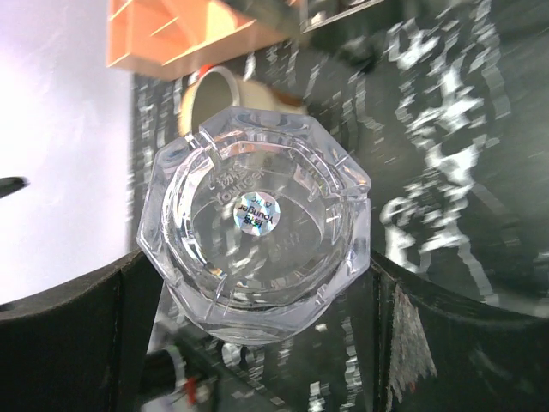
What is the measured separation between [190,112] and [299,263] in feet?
0.767

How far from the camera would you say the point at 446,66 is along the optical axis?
215 mm

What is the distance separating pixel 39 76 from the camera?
23.12 inches

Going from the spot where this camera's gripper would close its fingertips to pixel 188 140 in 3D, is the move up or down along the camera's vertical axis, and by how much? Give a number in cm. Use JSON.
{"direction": "up", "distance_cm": 4.1}

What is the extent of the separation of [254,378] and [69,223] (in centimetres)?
49.2

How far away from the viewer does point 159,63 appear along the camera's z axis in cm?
43.8

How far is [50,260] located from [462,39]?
28.37 inches

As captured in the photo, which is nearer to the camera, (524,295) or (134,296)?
(134,296)

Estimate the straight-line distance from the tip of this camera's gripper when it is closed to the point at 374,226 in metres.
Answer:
0.135

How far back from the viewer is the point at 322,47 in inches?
8.98

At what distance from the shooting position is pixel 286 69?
0.327 m

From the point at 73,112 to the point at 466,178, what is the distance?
0.671 m

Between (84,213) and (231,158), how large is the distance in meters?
0.652

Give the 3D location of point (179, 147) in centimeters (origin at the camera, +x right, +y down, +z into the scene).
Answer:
(-3.4, -2.2, 11.9)

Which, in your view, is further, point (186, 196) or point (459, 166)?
point (459, 166)

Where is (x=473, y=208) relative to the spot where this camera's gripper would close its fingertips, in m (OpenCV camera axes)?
(0.129, -0.017, 0.055)

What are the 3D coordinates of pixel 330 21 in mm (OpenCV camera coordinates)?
(32, -107, 191)

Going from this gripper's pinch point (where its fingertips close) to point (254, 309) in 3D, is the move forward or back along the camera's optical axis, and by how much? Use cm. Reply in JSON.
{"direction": "back", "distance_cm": 4.3}

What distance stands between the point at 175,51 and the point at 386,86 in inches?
12.32

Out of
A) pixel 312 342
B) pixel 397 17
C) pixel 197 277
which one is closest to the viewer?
pixel 197 277

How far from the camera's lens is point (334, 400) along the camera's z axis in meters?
0.284

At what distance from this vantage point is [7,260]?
0.592 meters

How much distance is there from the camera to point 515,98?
0.187 metres

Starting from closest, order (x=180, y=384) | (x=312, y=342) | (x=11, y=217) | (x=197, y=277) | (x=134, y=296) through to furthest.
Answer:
(x=134, y=296) < (x=197, y=277) < (x=312, y=342) < (x=180, y=384) < (x=11, y=217)

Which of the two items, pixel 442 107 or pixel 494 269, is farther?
pixel 442 107

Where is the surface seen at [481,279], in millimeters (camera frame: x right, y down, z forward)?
(124, 42, 201)

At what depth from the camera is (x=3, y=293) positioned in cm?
59.4
